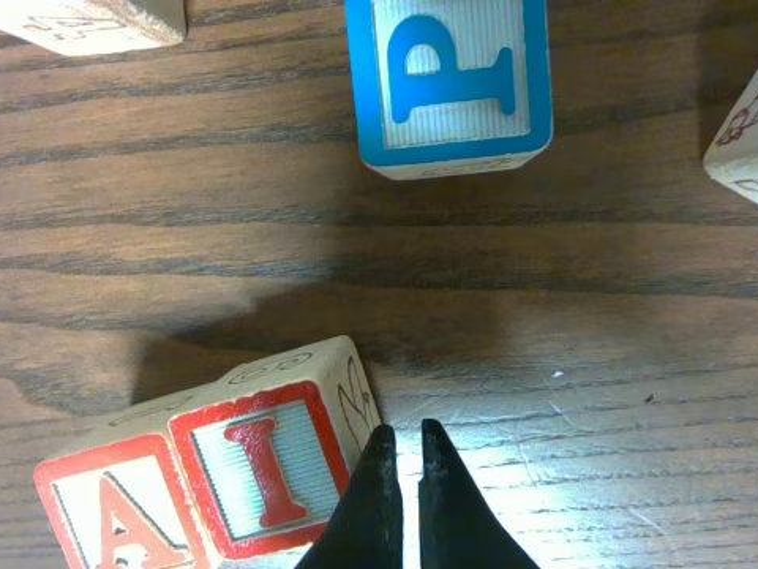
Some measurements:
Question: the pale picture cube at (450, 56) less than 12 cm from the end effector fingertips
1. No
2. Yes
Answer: 2

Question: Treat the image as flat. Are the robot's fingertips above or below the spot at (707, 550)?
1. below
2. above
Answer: 2

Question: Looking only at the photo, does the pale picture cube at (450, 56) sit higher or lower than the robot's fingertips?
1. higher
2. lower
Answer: 1

